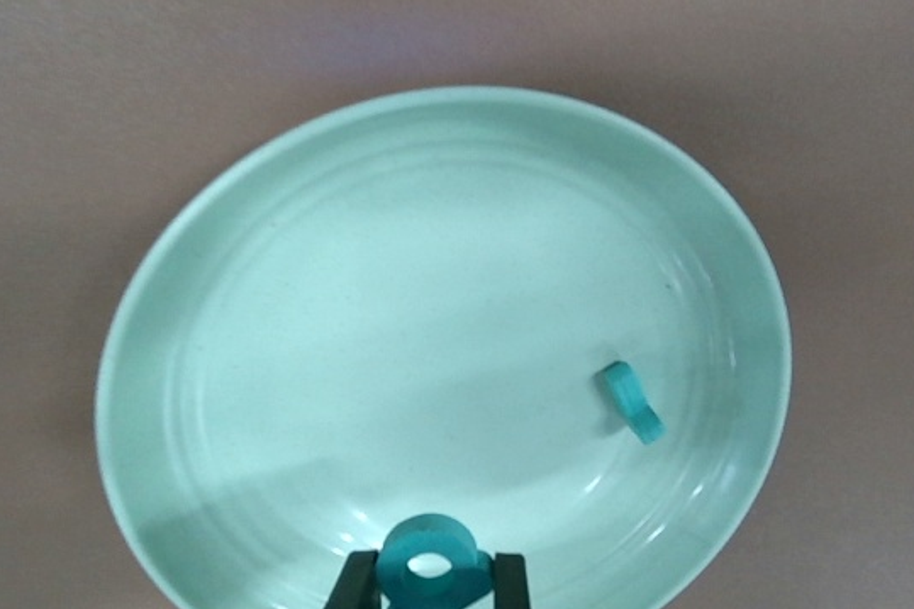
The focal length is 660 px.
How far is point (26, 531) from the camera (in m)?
0.206
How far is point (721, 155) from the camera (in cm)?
19.2
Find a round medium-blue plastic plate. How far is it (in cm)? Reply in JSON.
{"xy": [363, 341], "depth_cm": 19.2}
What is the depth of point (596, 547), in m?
0.233
